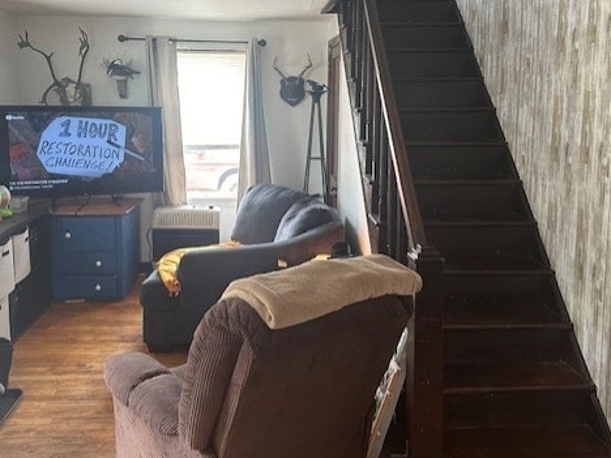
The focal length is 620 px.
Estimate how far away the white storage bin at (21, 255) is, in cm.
399.6
